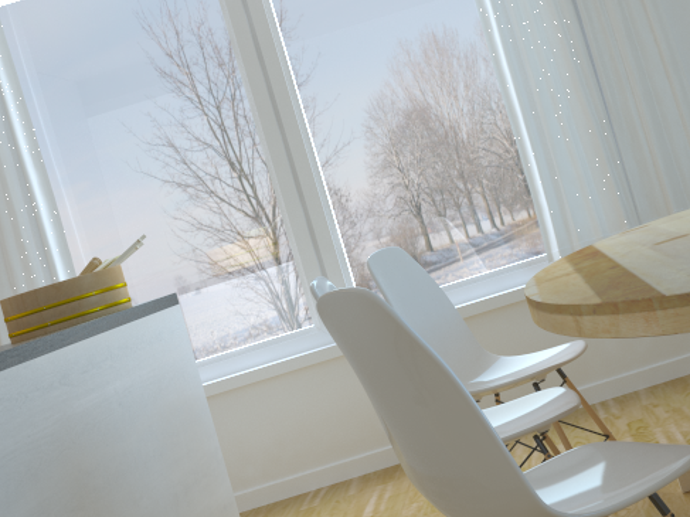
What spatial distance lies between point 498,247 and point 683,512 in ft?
6.83

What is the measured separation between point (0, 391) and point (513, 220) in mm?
2892

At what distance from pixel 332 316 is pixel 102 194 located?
3.63m

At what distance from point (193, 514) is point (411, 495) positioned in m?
1.05

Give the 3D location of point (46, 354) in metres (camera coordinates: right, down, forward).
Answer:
(-0.70, 0.22, 3.13)

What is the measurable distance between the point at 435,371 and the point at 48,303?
2312 millimetres

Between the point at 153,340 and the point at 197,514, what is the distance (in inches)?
20.9

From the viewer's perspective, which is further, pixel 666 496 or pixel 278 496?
pixel 278 496

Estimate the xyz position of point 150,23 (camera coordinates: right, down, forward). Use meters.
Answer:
(-0.83, -1.01, 5.45)

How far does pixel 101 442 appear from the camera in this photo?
3.32 meters

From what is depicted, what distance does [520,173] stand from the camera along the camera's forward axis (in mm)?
5288

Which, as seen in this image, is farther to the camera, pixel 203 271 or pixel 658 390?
pixel 203 271

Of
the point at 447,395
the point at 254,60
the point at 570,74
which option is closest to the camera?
the point at 447,395

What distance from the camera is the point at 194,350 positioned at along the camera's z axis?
550cm

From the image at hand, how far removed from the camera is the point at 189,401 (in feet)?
13.6

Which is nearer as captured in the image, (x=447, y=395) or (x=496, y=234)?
(x=447, y=395)

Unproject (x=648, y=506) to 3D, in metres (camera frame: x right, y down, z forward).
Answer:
(0.85, 0.69, 3.55)

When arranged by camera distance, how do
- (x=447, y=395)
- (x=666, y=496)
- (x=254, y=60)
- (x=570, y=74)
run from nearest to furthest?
(x=447, y=395)
(x=666, y=496)
(x=570, y=74)
(x=254, y=60)

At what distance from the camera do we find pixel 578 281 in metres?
2.76

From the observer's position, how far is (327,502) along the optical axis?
16.5 feet

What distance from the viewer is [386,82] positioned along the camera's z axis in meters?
5.34

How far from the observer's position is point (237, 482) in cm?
542

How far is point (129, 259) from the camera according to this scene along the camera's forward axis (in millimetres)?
5516
